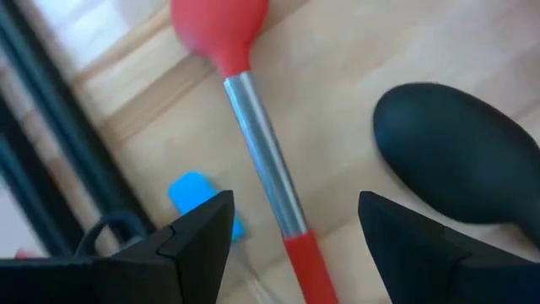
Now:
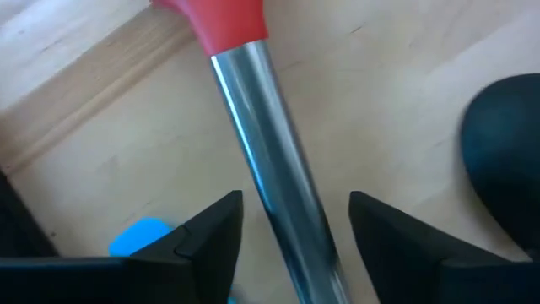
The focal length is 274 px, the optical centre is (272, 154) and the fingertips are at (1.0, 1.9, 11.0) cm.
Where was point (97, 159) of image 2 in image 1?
[162, 139]
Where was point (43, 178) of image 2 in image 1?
[130, 152]
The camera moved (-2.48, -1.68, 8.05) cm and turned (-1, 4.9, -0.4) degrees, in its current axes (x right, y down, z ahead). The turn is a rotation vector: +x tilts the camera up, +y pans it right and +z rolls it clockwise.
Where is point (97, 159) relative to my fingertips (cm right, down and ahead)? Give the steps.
In image 1: (162, 139)
Lens distortion: small
Without the rotation = (162, 139) rotated by (1, -4.9, 0.4) degrees = (134, 133)
Parallax in x = 134 - 97 = 37 px
Pixels from centre = 134 - 272 = -138 px
Depth = (focal length × move right - pixels from centre × move ahead) / parallax = (274 × (-2.48) - (-138) × 8.05) / 37 = (-679.52 - (-1110.9)) / 37 = 431.38 / 37 = 11.7 cm
Right of the camera = (x - centre x) × depth / focal length = (97 - 272) × 11.7 / 274 = -7.5 cm
Down from the camera = (y - centre y) × depth / focal length = (159 - 154) × 11.7 / 274 = 0.2 cm
From the fingertips = (right, down, depth) - fingertips = (-7.5, 0.2, 11.7) - (1.0, 1.9, 11.0) = (-8.5, -1.7, 0.7) cm
Between the fingers? no
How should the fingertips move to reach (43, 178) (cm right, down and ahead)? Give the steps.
In image 1: (130, 152)
Lens distortion: small
Without the rotation = (130, 152) rotated by (1, -4.9, 0.4) degrees = (99, 146)
Parallax in x = 99 - 43 = 56 px
Pixels from centre = 99 - 272 = -173 px
Depth = (focal length × move right - pixels from centre × move ahead) / parallax = (274 × (-2.48) - (-173) × 8.05) / 56 = (-679.52 - (-1392.65)) / 56 = 713.13 / 56 = 12.7 cm
Right of the camera ≈ -10.8 cm
Down from the camera ≈ 1.1 cm
From the fingertips = (right, down, depth) - fingertips = (-10.8, 1.1, 12.7) - (1.0, 1.9, 11.0) = (-11.8, -0.8, 1.7) cm
Between the fingers? no
